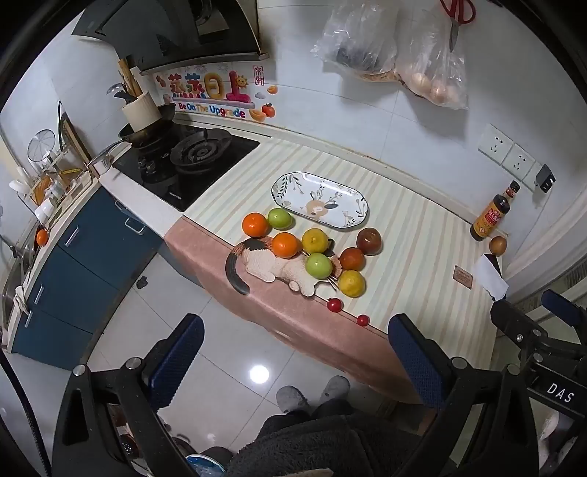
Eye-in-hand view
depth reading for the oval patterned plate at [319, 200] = 24.9 inches
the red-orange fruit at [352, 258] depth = 19.3 inches
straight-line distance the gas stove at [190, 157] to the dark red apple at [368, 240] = 27.3 inches
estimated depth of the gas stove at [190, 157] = 29.1 inches
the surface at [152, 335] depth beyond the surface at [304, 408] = 8.8 inches
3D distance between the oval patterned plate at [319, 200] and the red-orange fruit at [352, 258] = 8.8 inches
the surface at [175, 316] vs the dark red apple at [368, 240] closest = The dark red apple at [368, 240]
